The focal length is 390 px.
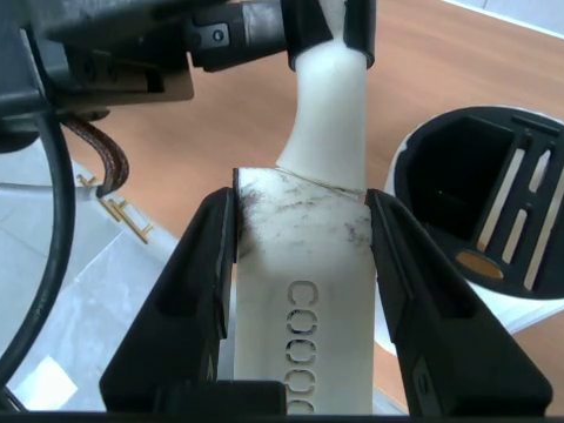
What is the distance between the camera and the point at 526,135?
271 millimetres

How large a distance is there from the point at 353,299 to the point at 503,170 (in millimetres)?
202

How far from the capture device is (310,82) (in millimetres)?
124

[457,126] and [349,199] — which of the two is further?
[457,126]

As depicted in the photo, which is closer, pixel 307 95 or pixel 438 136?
pixel 307 95

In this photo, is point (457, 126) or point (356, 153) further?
point (457, 126)

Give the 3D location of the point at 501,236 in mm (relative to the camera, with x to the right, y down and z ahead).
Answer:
(137, 16, 242)

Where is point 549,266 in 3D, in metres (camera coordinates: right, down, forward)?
(0.157, 0.032, 0.229)

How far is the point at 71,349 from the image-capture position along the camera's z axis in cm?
125.7

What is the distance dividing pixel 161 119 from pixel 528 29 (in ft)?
2.088

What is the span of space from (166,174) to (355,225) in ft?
1.544

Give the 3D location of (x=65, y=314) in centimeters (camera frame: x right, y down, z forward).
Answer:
(-75.5, 35.8, 131.4)

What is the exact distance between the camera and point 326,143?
0.124 metres

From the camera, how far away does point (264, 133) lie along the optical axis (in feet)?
1.893

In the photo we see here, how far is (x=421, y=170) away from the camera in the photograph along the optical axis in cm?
27.8

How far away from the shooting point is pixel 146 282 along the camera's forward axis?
1351mm

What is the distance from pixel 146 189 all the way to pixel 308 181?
46.0 cm

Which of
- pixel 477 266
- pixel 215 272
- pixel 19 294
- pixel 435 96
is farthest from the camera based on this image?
pixel 19 294

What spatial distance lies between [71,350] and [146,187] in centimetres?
100.8

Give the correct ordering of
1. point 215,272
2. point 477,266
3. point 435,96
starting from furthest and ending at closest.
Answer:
point 435,96 → point 477,266 → point 215,272

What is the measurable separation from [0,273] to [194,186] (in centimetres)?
87.6

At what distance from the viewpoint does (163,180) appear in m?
0.545

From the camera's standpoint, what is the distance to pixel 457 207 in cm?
27.0
